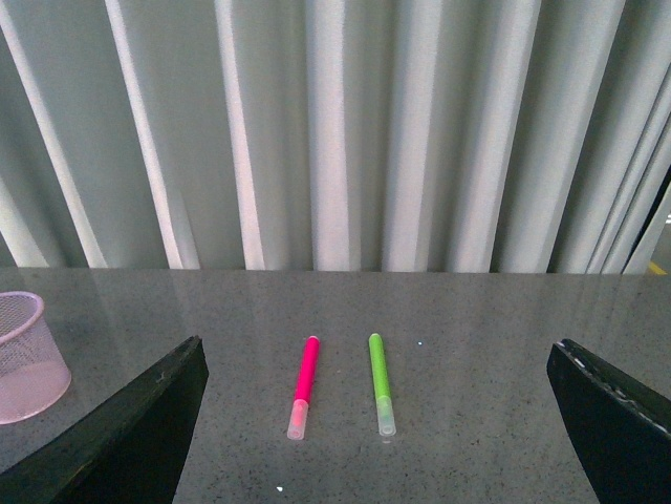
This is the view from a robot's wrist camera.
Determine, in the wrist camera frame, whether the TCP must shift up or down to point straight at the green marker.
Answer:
down
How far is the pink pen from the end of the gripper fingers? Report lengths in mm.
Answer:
~358 millimeters
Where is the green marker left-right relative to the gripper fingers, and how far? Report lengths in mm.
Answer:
38 millimeters right
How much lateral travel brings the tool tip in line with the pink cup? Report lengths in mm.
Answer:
298 millimeters left
